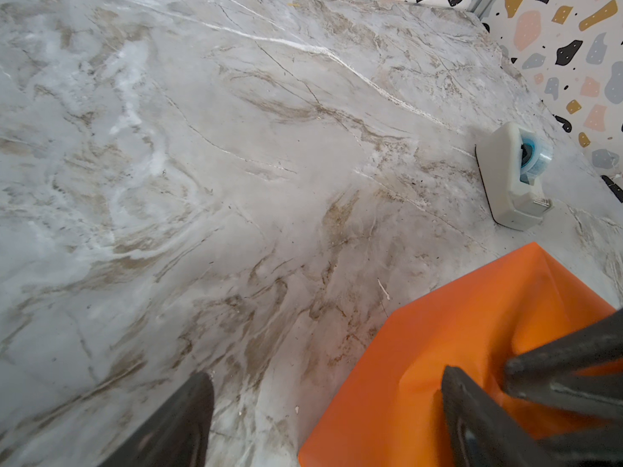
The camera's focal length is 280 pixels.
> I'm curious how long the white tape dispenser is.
11.9 cm
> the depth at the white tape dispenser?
32.9 cm
